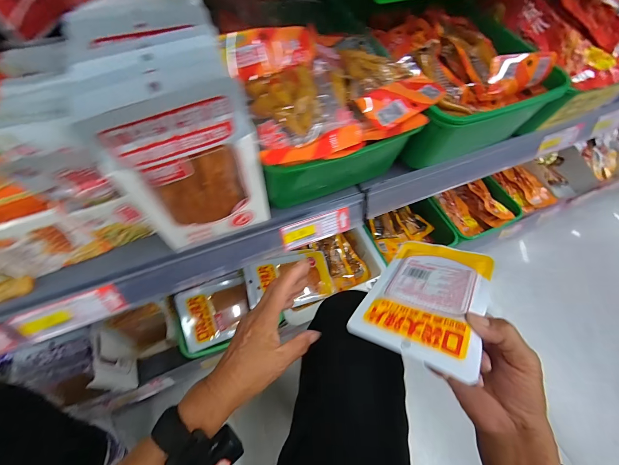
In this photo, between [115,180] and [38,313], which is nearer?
[115,180]

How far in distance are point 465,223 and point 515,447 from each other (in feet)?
1.84

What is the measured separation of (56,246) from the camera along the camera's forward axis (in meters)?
0.27

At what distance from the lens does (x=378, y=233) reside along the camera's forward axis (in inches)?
27.05

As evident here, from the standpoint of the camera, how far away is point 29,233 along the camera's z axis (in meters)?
0.24

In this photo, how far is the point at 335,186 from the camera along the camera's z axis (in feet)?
1.20

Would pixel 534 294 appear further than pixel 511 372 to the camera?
Yes

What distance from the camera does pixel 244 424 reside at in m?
0.66

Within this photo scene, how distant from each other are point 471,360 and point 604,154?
103.3 centimetres

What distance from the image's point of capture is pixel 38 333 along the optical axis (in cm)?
29.4

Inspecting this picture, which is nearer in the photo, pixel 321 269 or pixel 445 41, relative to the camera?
pixel 445 41

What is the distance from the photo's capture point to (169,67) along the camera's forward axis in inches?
8.12

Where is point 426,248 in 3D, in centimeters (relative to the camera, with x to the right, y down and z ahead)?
(15.3, 2.0, 35.9)

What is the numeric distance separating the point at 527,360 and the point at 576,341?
87.2 cm

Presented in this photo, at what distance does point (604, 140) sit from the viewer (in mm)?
855

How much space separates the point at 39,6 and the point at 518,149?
0.58 meters

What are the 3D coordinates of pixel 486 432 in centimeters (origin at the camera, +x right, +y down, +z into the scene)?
(15.7, 17.7, 24.5)

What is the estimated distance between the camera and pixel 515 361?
23.0 cm

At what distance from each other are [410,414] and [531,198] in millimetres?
650

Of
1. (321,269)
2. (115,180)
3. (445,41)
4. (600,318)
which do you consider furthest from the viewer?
(600,318)

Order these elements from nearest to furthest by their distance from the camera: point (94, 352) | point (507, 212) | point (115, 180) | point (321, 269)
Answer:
point (115, 180)
point (94, 352)
point (321, 269)
point (507, 212)

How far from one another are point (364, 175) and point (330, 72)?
12.8cm

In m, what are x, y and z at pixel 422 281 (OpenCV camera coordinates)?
(0.124, 0.053, 0.301)
